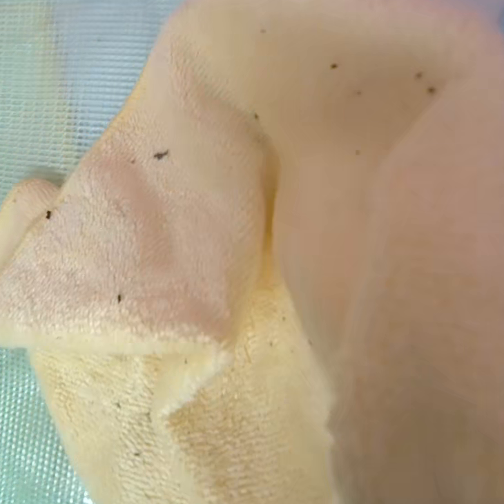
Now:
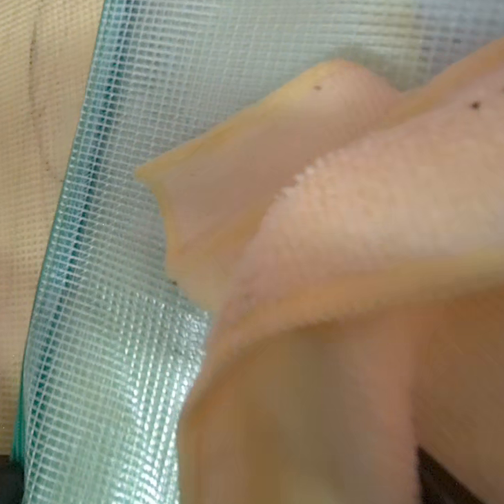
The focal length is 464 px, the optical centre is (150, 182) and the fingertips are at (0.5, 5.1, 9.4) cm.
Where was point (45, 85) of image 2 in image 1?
out of view
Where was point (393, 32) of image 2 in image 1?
[70, 159]
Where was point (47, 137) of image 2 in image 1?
out of view
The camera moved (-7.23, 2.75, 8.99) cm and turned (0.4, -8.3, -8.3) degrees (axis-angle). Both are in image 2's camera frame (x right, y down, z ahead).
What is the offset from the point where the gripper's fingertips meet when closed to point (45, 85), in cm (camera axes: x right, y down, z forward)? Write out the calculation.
Match in image 1: out of view, so can't triangulate
Depth ~ 19.8 cm
Right of the camera ~ -4.5 cm
Down from the camera ~ -3.9 cm
Offset = (right, down, depth) - fingertips = (-4.5, -3.9, 19.8) - (0.5, 5.1, 9.4) = (-5.0, -9.0, 10.4) cm
Would closing now pinch that exact spot? no
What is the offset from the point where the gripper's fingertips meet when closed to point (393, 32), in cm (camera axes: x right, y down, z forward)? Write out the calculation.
Match in image 1: (70, 159)
Lens distortion: small
With the camera's turn undone = (70, 159) rotated by (-0.4, 8.3, 8.3) degrees = (142, 156)
Shift in x = 142 - 393 = -251 px
Pixels from centre = 142 - 150 = -8 px
Depth = (focal length * move right - pixels from centre * move ahead) / shift = (464 * (-7.23) - (-8) * 8.99) / (-251) = (-3354.72 - (-71.92)) / (-251) = -3282.8 / (-251) = 13.1 cm
Right of the camera ~ 6.9 cm
Down from the camera ~ -4.0 cm
Offset = (right, down, depth) - fingertips = (6.9, -4.0, 13.1) - (0.5, 5.1, 9.4) = (6.4, -9.1, 3.7) cm
Would closing now pinch that exact spot? no
